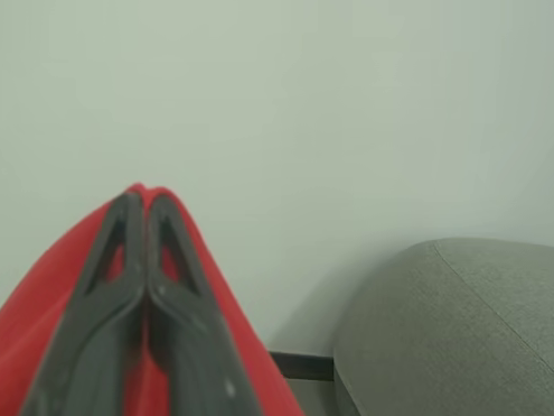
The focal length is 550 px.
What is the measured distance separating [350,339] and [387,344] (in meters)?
0.070

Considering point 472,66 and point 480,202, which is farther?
point 480,202

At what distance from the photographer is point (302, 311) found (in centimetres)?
85.1

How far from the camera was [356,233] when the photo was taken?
804 mm

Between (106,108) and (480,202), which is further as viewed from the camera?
(480,202)

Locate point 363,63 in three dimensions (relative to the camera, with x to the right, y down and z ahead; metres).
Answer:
(0.098, -0.169, 0.670)

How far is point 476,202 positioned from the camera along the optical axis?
2.752 ft

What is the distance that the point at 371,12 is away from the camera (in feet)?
2.109

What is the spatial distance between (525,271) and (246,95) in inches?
15.12

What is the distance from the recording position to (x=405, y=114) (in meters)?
0.727

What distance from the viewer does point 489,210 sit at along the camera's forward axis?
0.853 metres

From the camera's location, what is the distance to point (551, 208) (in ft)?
2.913

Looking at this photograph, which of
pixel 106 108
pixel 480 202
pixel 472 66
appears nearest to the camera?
pixel 106 108

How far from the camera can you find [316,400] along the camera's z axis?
0.880 metres

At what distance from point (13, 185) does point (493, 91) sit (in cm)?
60.3

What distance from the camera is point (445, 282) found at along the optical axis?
70.0 centimetres

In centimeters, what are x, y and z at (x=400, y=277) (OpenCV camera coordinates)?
(15.1, 8.8, 74.6)

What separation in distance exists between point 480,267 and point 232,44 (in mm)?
395

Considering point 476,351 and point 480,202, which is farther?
point 480,202

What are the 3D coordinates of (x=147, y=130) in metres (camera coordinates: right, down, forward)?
(-0.149, -0.091, 0.621)

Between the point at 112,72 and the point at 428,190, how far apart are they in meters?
0.457

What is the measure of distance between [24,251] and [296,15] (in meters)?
0.433

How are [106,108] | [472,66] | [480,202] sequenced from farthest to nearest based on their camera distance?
[480,202]
[472,66]
[106,108]
